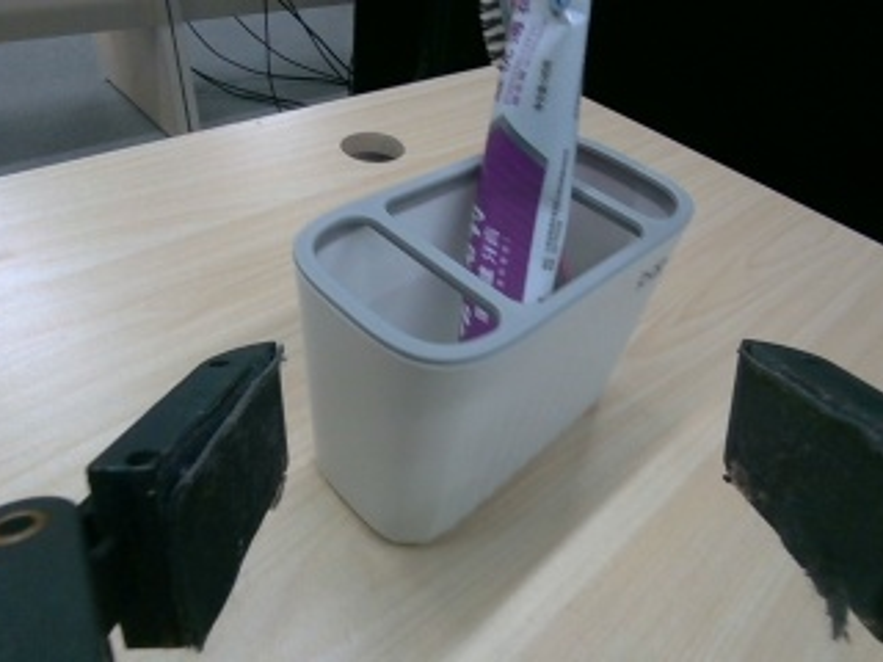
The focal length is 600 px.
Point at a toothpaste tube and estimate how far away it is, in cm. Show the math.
Pixel: (528, 164)
Endpoints: (487, 140), (572, 154)
Span in pixels = √((572 − 487)² + (154 − 140)²) = 86 px
Physical span ≈ 3.1 cm
Depth = focal length × physical span / span in pixels = 600 × 3.1 / 86 = 21.6 cm
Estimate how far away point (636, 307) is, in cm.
24.2
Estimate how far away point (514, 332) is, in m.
0.163
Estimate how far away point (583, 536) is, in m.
0.250
